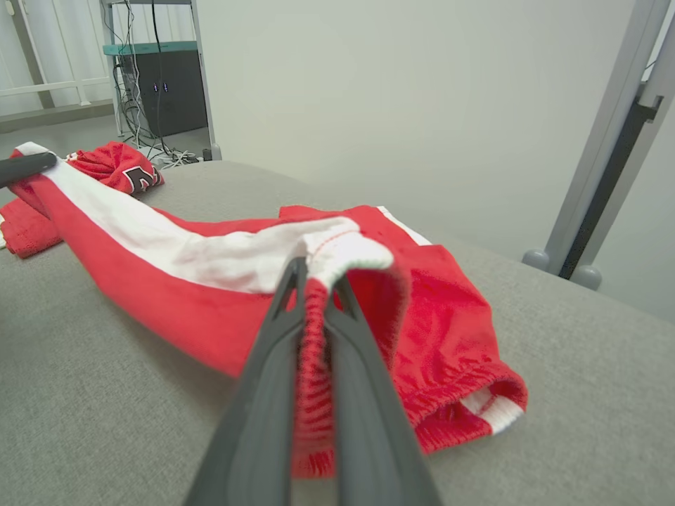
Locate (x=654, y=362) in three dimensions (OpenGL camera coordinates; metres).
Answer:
(0.223, -0.077, -0.247)

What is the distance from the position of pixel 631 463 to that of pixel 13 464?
1.063ft

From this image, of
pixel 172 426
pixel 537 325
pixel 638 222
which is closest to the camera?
pixel 172 426

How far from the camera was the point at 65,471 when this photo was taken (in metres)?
0.165

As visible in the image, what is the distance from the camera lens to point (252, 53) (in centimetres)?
85.8

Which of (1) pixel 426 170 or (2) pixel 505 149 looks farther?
(1) pixel 426 170

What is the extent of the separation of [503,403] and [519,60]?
0.527 m

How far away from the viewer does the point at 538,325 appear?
270 mm

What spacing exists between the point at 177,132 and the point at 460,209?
1669mm

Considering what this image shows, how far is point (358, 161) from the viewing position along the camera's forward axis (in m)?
0.771

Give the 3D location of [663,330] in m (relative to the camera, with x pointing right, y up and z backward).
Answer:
(0.263, -0.063, -0.284)

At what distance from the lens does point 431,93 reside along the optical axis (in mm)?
617

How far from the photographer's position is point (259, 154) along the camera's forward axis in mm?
1002

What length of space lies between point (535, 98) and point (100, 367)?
627mm

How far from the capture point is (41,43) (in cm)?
189.1

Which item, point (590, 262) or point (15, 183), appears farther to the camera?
point (590, 262)

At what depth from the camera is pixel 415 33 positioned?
594 millimetres
